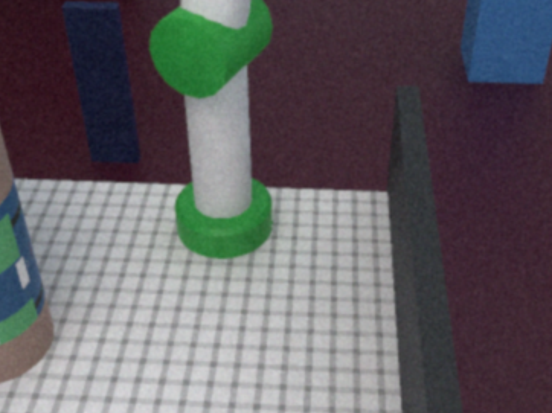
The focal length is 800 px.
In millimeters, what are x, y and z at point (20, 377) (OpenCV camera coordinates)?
(-194, 130, 616)

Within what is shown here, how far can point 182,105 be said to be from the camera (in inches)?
100.49

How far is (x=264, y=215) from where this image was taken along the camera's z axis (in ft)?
2.314

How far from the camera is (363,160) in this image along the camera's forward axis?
2321 millimetres

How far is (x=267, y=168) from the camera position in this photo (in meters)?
2.298

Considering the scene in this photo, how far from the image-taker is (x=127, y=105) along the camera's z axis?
2.190 meters

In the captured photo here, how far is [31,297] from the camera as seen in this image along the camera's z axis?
0.593 metres

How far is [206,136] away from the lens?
25.37 inches

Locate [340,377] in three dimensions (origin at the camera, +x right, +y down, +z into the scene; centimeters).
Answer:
(4.9, 13.0, 61.2)

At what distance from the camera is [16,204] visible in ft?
1.814

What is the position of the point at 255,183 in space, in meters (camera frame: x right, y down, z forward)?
(-0.019, -0.021, 0.736)

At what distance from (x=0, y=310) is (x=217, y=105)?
0.719ft

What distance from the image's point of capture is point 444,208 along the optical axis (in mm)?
2155
